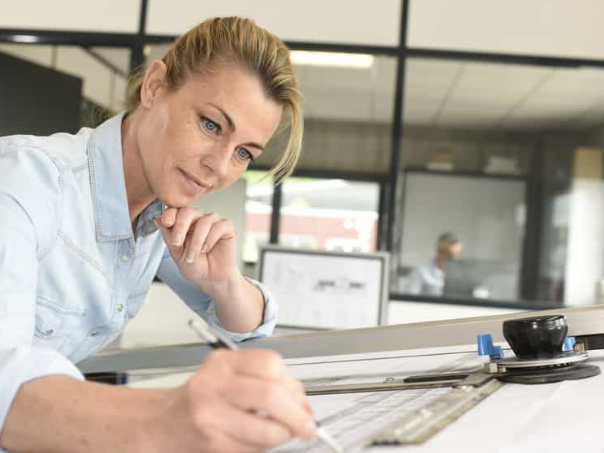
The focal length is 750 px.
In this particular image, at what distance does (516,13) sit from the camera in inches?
159

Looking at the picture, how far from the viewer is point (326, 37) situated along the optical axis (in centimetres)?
409

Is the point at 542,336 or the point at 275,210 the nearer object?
the point at 542,336

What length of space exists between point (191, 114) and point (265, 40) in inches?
6.6

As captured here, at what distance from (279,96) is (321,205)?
3.22m

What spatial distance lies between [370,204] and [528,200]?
942 mm

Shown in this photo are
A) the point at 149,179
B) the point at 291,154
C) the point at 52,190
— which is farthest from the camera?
the point at 291,154

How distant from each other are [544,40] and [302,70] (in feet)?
4.34

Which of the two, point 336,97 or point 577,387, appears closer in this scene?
point 577,387

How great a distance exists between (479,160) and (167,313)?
6.71 ft

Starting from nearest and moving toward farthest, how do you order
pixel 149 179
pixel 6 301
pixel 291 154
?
pixel 6 301, pixel 149 179, pixel 291 154

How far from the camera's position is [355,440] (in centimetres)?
51

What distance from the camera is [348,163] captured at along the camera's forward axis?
4.29m

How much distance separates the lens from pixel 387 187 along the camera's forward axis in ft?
13.9

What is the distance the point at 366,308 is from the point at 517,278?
45.4 inches

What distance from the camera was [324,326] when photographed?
3.62 metres

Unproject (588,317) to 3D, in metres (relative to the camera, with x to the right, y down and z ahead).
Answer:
(0.32, 0.10, 0.85)

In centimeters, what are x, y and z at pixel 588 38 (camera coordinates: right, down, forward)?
(153, -101, 403)

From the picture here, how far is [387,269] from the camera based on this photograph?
355 cm

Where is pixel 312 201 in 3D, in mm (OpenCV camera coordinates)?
(62, -145, 4356)

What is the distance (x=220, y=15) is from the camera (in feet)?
13.8

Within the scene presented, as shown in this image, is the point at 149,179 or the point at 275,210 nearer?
the point at 149,179

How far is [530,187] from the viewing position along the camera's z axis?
14.5 feet
